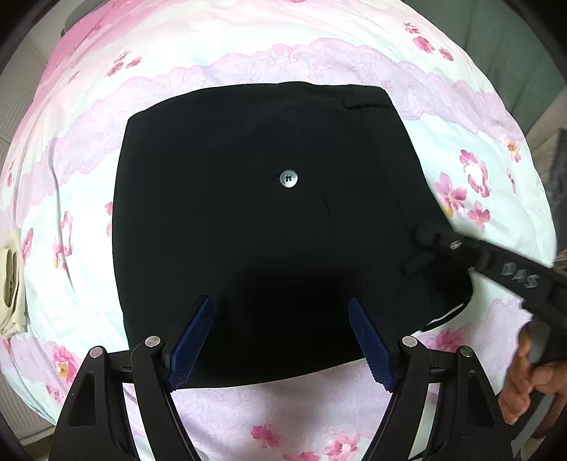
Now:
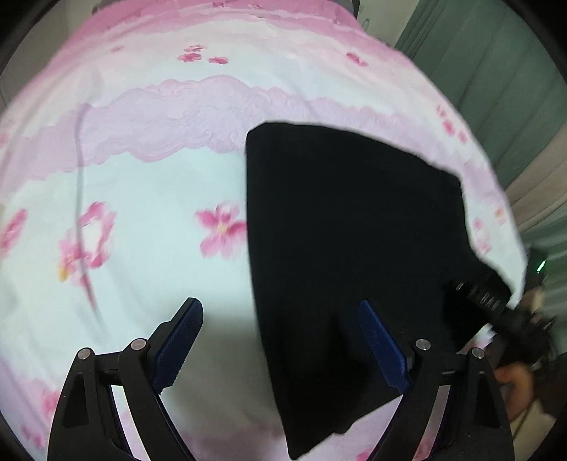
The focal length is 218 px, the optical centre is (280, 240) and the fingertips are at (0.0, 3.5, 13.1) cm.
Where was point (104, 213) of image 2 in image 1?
[68, 218]
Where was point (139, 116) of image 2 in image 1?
[81, 139]
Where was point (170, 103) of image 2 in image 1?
[96, 121]
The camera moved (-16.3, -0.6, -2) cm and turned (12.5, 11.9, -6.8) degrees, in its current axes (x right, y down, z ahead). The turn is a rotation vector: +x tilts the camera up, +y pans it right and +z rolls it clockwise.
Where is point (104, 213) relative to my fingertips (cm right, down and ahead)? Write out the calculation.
Same point in image 1: (68, 218)
Lens distortion: too large to triangulate
Estimated depth ≈ 15.9 cm
Right of the camera ≈ -17.1 cm
Down from the camera ≈ -2.6 cm
From the fingertips = (right, down, depth) - fingertips = (-17.1, -2.6, 15.9) - (0.0, 3.5, 13.1) = (-17.1, -6.1, 2.8) cm
Is that point where the fingertips would close? no
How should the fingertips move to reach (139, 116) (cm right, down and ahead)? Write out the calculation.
Same point in image 1: (81, 139)
Lens distortion: too large to triangulate
Estimated depth ≈ 19.2 cm
Right of the camera ≈ -17.0 cm
Down from the camera ≈ -15.0 cm
From the fingertips = (right, down, depth) - fingertips = (-17.0, -15.0, 19.2) - (0.0, 3.5, 13.1) = (-17.0, -18.5, 6.1) cm
Is that point where the fingertips would close? no
